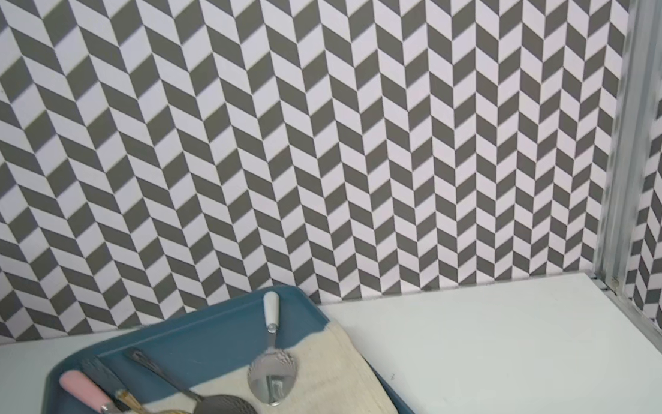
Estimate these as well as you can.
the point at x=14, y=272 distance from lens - 52.1 centimeters
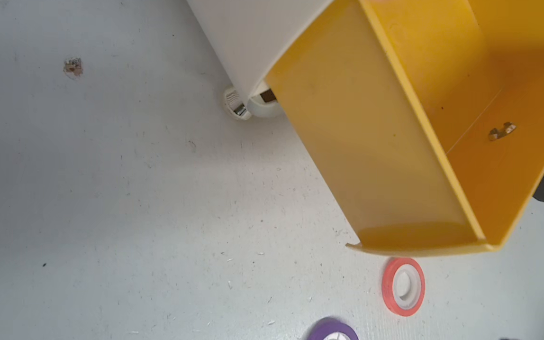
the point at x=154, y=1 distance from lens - 24.1 centimeters
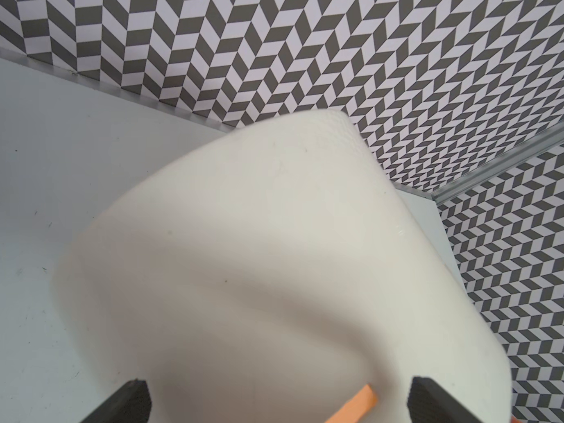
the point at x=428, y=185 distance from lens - 77.8 centimeters
